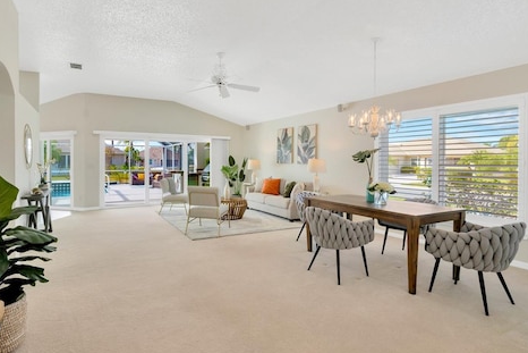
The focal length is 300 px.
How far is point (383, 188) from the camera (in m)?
3.630
